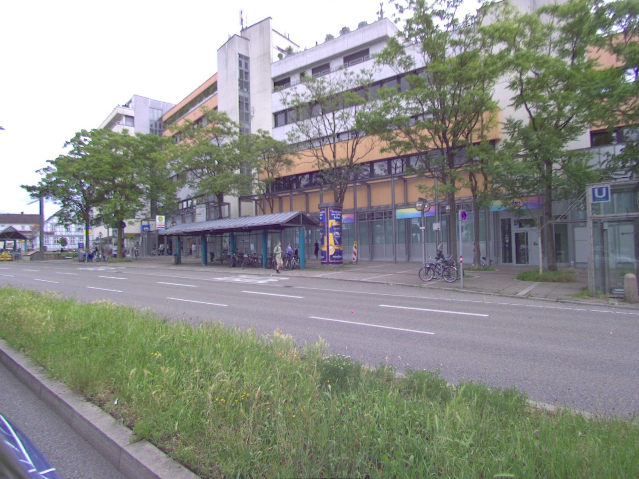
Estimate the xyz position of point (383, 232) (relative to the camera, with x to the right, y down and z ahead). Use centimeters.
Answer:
(536, -53, 3275)

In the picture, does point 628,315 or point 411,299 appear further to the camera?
point 411,299

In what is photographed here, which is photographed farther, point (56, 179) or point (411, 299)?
point (56, 179)

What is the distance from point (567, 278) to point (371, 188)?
18835 millimetres

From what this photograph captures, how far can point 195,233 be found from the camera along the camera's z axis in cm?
3476

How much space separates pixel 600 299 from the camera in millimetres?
11463

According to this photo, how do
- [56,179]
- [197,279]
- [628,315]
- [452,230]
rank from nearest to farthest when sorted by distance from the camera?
[628,315] < [197,279] < [452,230] < [56,179]

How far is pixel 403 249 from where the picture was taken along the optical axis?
3172cm

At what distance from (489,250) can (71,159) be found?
135ft

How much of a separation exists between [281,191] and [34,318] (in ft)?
124

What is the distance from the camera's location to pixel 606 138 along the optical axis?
1141 inches

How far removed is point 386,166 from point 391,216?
6121 millimetres

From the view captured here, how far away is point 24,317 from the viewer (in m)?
6.30

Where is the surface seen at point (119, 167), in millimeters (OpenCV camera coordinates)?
(-19296, -6765, 39137)

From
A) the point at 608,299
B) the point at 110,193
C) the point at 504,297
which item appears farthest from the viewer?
the point at 110,193

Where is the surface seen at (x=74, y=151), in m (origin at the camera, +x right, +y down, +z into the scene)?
(-23.33, -8.12, 38.61)

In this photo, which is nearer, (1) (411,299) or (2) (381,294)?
(1) (411,299)

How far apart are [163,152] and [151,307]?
3445 centimetres

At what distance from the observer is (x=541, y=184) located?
18221 millimetres

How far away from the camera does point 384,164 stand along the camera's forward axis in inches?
1409

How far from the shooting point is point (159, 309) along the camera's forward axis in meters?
10.2

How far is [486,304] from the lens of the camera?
11681mm

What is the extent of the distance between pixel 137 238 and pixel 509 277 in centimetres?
5615
